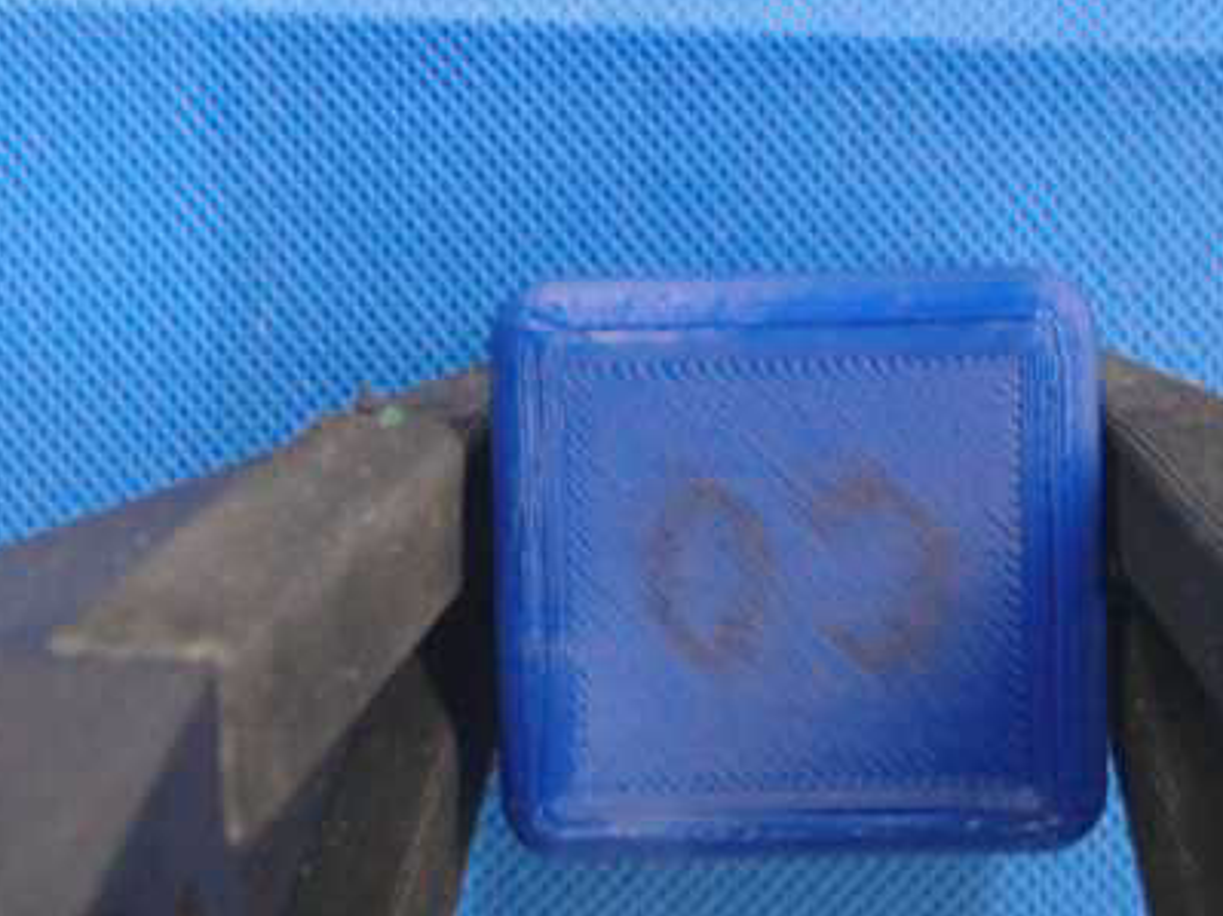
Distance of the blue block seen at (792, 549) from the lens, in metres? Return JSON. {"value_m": 0.133}
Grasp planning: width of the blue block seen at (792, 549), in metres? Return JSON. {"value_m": 0.041}
